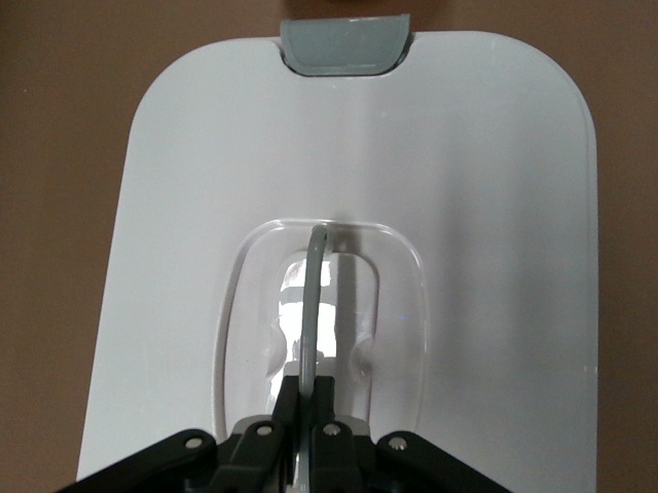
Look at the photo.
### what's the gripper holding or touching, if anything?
a thin grey stick-like object

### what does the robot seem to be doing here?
it seems to be moving a thin grey stick-like object over or onto the clear plastic piece on the white panel.

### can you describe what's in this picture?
a black gripper holds a thin grey stick-like object over a clear plastic piece on a white, rounded panel with a grey tab at the top, all against a brown surface.

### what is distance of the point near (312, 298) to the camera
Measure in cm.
16.6

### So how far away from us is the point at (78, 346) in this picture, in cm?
32.2

